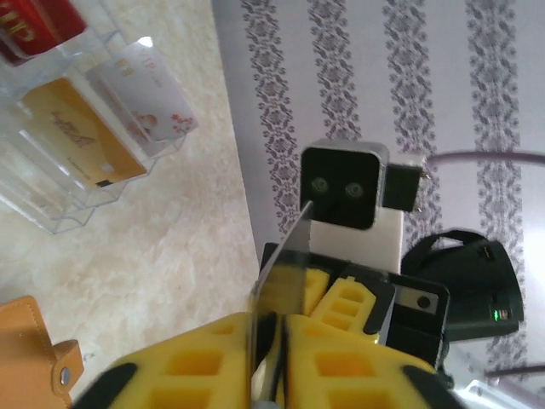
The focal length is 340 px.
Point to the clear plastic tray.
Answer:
(51, 217)

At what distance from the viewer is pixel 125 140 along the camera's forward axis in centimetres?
26.8

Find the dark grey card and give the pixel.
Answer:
(285,264)

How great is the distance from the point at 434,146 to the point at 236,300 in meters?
0.465

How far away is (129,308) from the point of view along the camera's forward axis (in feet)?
1.142

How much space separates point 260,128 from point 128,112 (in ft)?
1.559

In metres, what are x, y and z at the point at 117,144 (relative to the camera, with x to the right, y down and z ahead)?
(-0.115, -0.048, 0.256)

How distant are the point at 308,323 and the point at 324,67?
0.659 metres

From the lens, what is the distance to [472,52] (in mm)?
579

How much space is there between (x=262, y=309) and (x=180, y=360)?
20 millimetres

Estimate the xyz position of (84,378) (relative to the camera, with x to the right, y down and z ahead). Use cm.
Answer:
(-15.9, 15.0, 28.9)

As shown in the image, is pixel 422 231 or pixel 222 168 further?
pixel 422 231

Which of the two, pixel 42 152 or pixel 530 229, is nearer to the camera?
pixel 42 152

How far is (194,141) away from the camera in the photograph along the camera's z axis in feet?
1.699

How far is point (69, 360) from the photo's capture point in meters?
0.238

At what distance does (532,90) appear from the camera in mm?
563

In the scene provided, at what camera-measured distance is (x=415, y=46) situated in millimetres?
604

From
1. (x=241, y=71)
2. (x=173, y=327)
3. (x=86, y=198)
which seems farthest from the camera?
(x=241, y=71)

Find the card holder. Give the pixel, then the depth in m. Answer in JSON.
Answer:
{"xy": [25, 350], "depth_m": 0.218}

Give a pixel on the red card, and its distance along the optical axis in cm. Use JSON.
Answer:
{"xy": [34, 25], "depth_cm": 20.1}

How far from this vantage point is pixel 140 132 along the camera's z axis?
0.279m
